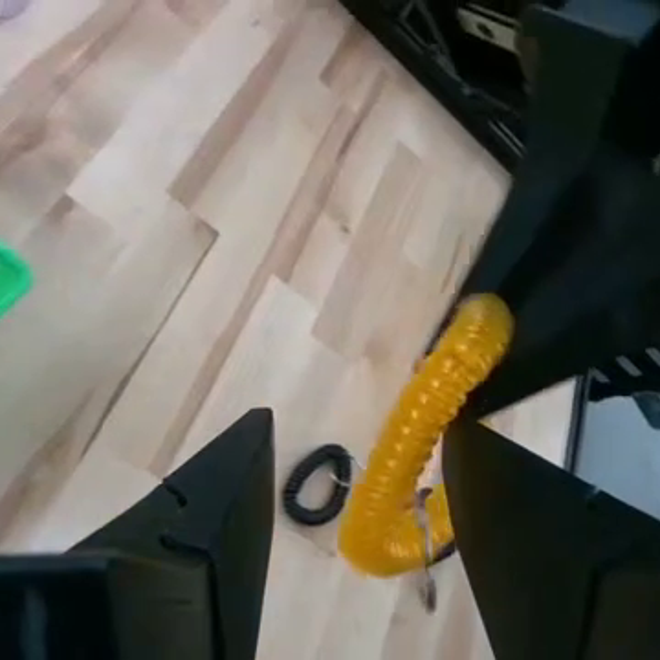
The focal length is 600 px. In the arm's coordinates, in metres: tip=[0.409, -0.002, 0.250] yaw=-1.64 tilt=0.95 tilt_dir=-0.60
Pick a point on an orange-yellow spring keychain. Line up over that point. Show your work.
Orange-yellow spring keychain: pixel (428, 431)
Where the gripper would land: (55, 543)
Gap right in the picture: about 0.017 m
Gap up in the picture: about 0.004 m
Picture right, in the arm's axes = (cos(yaw), sin(yaw)) = (cos(-1.64), sin(-1.64)) = (-0.069, -0.998)
Picture up, in the arm's axes = (-sin(yaw), cos(yaw)) = (0.998, -0.069)
Move = gap right * picture right + gap up * picture up = 0.017 * (-0.069, -0.998) + 0.004 * (0.998, -0.069) = (0.003, -0.017) m
New position = tip + move = (0.409, -0.002) + (0.003, -0.017) = (0.412, -0.019) m
Length of the move = sqrt(0.003^2 + (-0.017)^2) = 0.017 m
Lined up already (within 0.02 m)? 0.017 < 0.02, so yes
